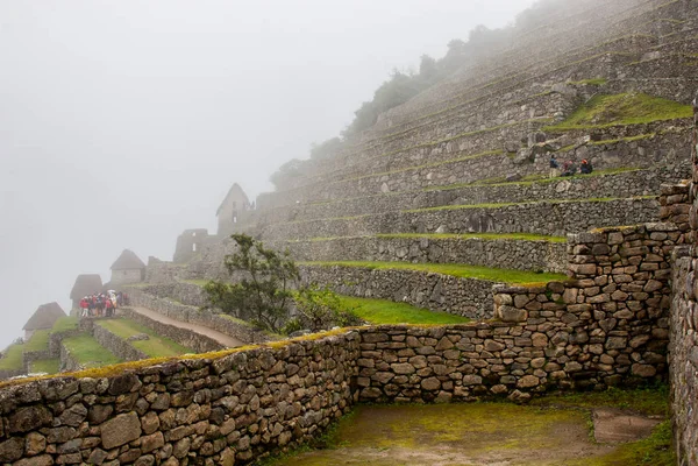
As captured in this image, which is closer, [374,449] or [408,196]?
[374,449]

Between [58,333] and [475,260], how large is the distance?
34.4 meters

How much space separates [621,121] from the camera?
23.2 m

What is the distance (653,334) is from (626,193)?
923 cm

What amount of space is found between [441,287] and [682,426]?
12.4 m

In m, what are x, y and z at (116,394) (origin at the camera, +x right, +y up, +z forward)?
(-2.26, -1.57, 5.91)

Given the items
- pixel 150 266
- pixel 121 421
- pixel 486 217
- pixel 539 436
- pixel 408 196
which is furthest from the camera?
pixel 150 266

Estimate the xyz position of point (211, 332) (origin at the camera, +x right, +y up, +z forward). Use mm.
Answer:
(-6168, -4450, 27219)

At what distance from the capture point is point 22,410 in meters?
5.20

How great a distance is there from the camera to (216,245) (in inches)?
2069

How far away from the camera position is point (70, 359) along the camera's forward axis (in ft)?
108

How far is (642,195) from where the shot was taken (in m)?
17.6

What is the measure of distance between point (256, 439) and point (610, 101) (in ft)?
75.2

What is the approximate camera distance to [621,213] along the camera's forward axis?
1653 centimetres

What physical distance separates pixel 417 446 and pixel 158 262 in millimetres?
61591

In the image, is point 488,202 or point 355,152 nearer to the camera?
point 488,202

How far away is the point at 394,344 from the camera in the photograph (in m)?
10.7

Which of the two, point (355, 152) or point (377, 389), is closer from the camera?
point (377, 389)

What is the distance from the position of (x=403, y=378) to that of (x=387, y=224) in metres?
16.3

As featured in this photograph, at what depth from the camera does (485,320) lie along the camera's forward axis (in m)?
10.6

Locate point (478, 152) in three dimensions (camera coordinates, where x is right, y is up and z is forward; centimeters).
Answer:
(609, 380, 2858)

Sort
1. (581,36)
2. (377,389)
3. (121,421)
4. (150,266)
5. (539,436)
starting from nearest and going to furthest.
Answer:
(121,421) → (539,436) → (377,389) → (581,36) → (150,266)

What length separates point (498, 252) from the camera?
60.0 ft
